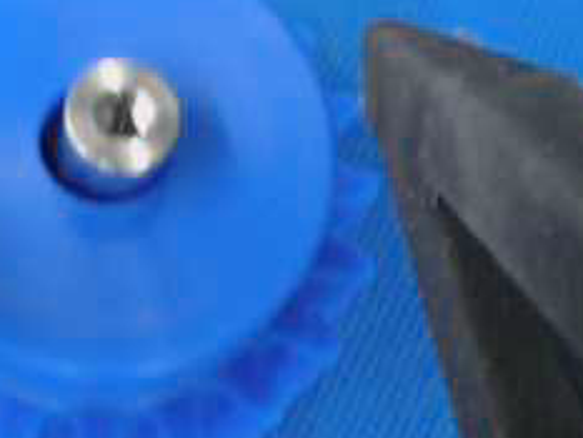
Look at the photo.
Input: How wide is the tiny silvery metal shaft near [123, 108], for grasping purposes? (in centimeters) No need to be exact. Return JSON.
Output: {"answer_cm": 1}
Input: At what distance from the camera does the small gear near [93, 208] appear? (in centimeters) No need to be exact. Return JSON.
Output: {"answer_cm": 17}
